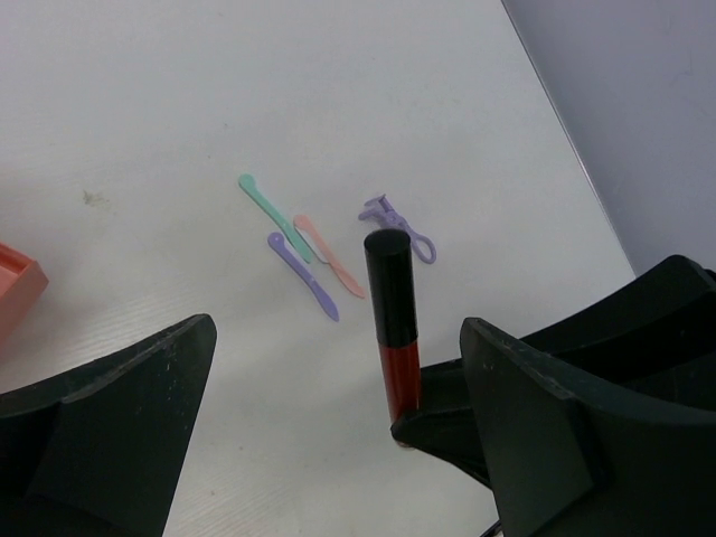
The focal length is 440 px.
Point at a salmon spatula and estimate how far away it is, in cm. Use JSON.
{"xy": [326, 256], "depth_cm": 43.6}
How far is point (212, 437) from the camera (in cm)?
36.0
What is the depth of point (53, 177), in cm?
35.7
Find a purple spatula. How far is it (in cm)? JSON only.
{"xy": [304, 278], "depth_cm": 42.2}
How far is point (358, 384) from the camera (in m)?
0.421
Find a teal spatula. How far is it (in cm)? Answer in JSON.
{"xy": [265, 205], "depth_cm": 42.2}
